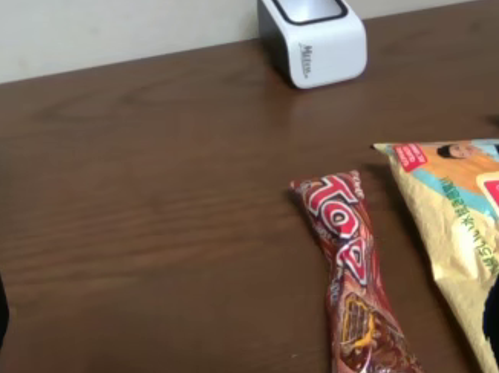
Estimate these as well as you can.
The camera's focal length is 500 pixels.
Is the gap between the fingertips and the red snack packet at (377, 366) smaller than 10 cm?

no

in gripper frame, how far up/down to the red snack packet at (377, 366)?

13.6 cm down

